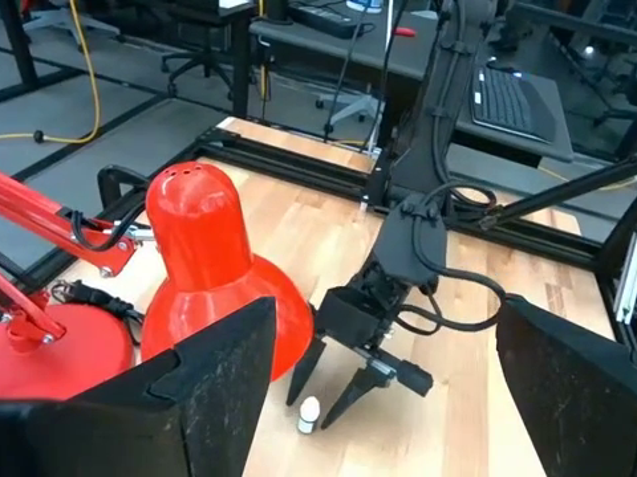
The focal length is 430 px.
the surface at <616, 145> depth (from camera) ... 3.7 m.
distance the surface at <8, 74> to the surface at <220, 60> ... 1.4 m.
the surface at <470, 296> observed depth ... 0.6 m.
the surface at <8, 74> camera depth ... 3.0 m.
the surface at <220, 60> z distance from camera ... 3.4 m.
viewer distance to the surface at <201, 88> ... 3.3 m.
